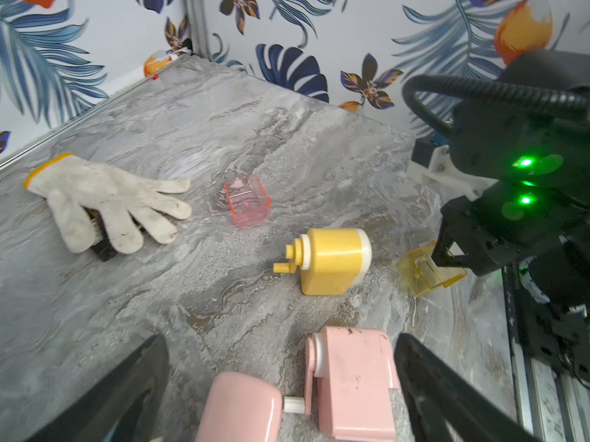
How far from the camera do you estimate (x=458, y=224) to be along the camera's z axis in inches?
10.29

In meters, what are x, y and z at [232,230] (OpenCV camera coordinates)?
(-0.087, 0.011, 0.340)

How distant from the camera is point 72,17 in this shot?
15.01 inches

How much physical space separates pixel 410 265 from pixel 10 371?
0.447m

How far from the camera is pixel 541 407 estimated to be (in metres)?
0.280

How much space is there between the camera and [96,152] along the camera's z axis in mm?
381

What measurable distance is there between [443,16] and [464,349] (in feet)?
1.580

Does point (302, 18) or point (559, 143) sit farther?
point (302, 18)

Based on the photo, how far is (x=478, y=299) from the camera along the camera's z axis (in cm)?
33.7

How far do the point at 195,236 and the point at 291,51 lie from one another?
1.561 feet

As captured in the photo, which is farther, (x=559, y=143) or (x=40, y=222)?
(x=40, y=222)

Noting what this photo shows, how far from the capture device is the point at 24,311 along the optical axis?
250mm

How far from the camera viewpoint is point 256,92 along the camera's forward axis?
53.4 centimetres

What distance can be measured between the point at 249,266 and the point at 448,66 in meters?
0.496

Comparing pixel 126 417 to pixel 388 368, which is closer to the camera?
pixel 126 417

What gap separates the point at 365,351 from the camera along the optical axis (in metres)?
0.230

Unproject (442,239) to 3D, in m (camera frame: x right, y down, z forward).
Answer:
(0.165, 0.019, 0.289)

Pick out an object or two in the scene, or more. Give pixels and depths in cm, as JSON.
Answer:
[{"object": "pink sharpener", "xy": [351, 378], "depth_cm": 21.7}, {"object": "glove", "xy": [103, 203], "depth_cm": 27.5}, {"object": "tabletop", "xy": [202, 133], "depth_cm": 43.8}]
